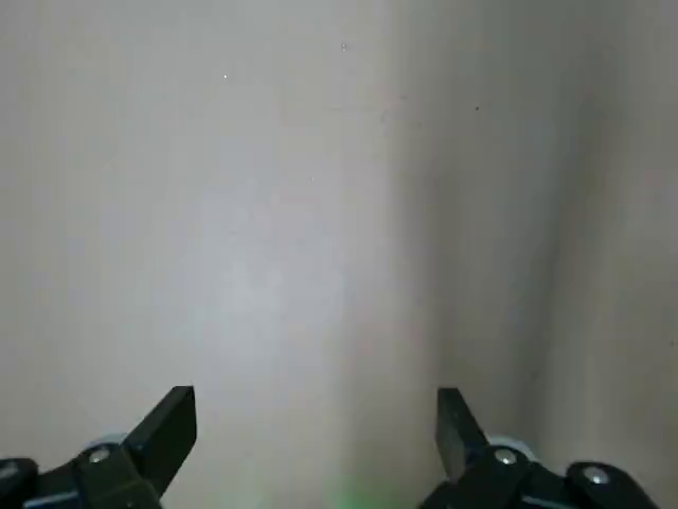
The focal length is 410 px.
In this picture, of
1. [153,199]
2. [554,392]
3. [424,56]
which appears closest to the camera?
[424,56]

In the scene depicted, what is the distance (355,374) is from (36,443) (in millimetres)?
521

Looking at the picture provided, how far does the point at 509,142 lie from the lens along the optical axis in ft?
1.787

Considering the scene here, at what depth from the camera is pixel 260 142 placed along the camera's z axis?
55.1cm

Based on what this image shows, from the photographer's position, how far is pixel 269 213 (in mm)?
570

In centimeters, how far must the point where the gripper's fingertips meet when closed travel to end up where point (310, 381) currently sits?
48.4

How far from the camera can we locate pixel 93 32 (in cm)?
52.5

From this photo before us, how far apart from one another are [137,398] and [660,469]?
2.694 feet

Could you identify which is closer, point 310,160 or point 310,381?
point 310,160

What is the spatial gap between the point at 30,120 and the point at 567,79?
0.713 m

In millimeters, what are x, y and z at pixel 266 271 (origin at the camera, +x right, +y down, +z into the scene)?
(-106, 17, 587)

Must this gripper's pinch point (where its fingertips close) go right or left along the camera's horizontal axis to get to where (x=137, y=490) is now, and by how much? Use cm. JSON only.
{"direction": "left", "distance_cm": 3.1}

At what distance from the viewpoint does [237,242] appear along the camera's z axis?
1.898ft

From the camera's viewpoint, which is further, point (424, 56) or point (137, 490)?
point (424, 56)

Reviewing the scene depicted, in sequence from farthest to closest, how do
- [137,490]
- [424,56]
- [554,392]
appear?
[554,392] > [424,56] > [137,490]

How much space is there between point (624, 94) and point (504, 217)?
0.215m

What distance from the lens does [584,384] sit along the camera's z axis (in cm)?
61.2

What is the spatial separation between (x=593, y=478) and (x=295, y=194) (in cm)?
51.0

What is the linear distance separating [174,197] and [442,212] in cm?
37.0

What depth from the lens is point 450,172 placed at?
21.83 inches

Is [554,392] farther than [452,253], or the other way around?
[554,392]

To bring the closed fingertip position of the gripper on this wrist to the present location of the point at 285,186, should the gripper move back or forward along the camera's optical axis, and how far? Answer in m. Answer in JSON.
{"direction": "forward", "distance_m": 0.407}

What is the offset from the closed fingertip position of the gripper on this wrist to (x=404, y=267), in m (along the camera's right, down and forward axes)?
(0.098, -0.040, 0.426)

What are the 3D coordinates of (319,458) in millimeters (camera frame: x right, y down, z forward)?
(-34, 314, 648)

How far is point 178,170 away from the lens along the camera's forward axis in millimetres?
559

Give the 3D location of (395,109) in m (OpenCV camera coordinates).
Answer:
(0.072, -0.198, 0.540)

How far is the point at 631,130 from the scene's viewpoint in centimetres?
53.8
